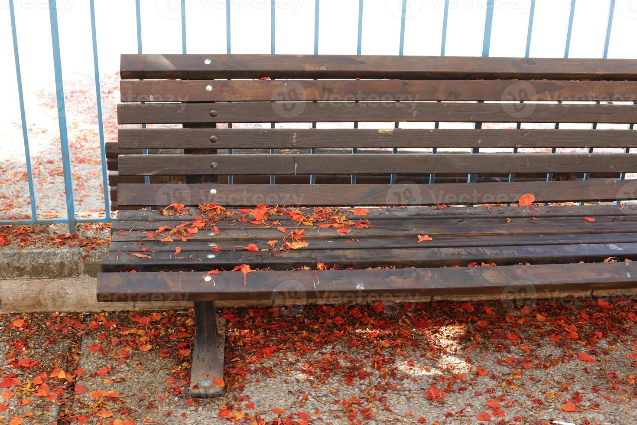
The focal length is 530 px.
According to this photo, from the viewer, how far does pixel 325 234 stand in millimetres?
2205

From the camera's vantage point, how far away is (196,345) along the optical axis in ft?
7.30

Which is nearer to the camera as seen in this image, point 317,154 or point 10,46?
point 317,154

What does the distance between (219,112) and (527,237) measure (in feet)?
4.81

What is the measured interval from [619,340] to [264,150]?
2008 mm

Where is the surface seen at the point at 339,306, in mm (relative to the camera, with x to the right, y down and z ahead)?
(115, 503, 2828)

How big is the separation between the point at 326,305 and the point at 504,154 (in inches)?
47.1

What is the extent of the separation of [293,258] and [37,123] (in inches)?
275

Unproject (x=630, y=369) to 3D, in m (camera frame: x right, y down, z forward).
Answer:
(1.38, 0.70, 2.34)

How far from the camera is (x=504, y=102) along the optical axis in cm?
274

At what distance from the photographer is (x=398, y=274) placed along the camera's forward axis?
76.7 inches

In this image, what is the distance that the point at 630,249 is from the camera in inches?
85.4

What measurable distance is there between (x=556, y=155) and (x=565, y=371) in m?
1.02

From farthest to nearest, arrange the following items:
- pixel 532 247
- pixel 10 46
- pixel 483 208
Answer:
pixel 10 46, pixel 483 208, pixel 532 247

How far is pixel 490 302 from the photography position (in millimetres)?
2904

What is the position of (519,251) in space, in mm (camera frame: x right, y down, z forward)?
(810, 156, 2123)

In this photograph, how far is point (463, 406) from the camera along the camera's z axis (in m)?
2.09

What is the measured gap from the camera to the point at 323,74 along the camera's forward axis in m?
2.48

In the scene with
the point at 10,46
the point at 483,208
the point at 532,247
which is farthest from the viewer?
the point at 10,46

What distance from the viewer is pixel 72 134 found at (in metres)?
7.37

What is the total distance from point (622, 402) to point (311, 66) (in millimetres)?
1934

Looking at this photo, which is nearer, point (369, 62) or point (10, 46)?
point (369, 62)

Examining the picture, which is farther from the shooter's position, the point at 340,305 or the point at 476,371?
the point at 340,305
